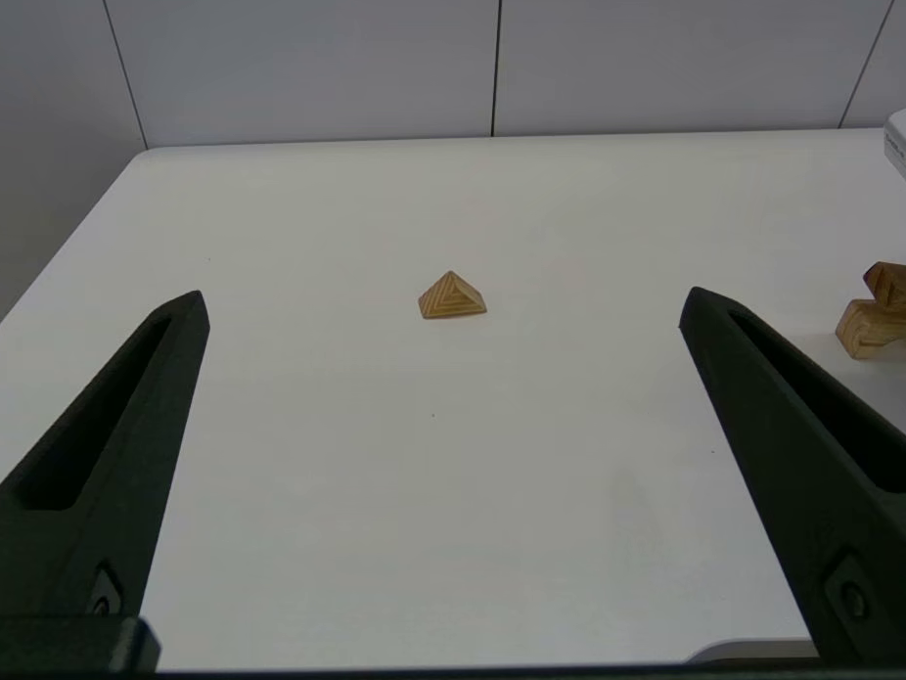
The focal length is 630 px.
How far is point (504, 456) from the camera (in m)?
0.363
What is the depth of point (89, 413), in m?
0.084
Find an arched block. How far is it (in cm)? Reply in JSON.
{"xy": [898, 334], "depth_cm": 40.1}
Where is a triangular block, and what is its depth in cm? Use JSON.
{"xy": [453, 297], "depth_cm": 46.0}
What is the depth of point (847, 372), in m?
0.410
